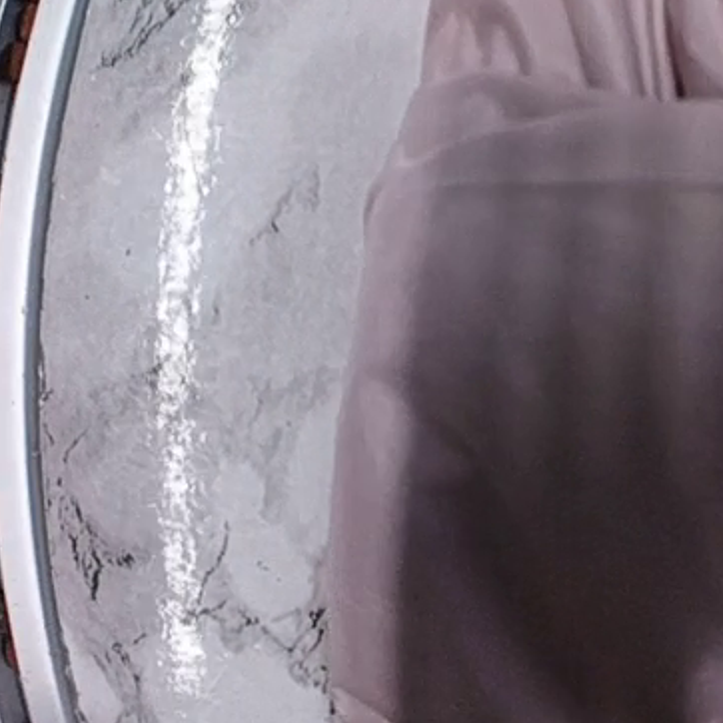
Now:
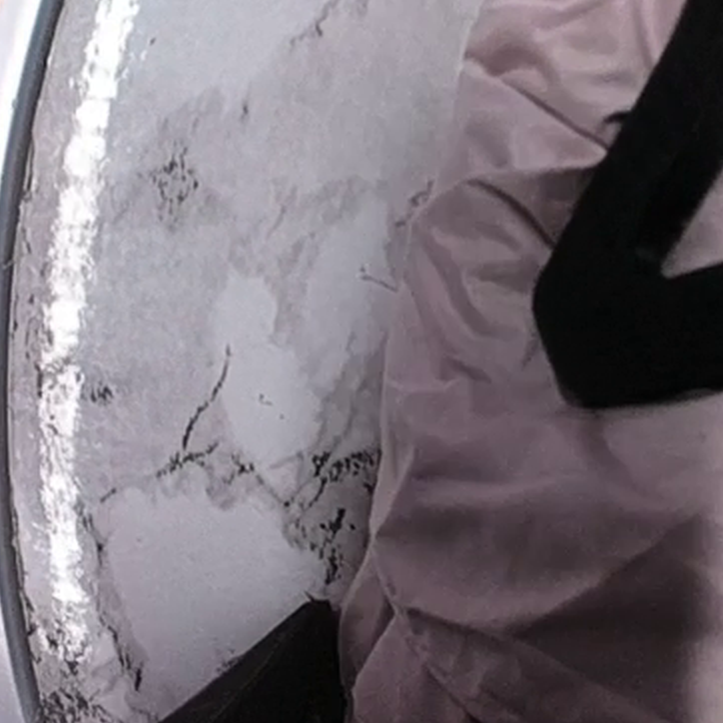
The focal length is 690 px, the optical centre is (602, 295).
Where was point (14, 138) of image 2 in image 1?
[28, 343]
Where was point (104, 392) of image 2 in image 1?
[127, 558]
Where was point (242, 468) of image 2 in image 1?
[249, 620]
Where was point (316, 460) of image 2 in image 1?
[312, 615]
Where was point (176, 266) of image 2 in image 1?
[174, 454]
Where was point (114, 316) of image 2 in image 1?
[128, 496]
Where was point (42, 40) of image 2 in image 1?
[38, 254]
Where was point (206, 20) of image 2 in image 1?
[173, 228]
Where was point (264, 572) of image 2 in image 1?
[276, 703]
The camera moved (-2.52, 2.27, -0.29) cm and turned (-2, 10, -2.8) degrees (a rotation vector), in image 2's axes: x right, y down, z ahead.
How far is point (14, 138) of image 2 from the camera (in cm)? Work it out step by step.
Match in image 1: (28, 343)
Lens distortion: too large to triangulate
Depth ≈ 7.2 cm
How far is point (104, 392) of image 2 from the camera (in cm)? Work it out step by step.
Match in image 1: (127, 558)
Lens distortion: too large to triangulate
Depth ≈ 7.9 cm
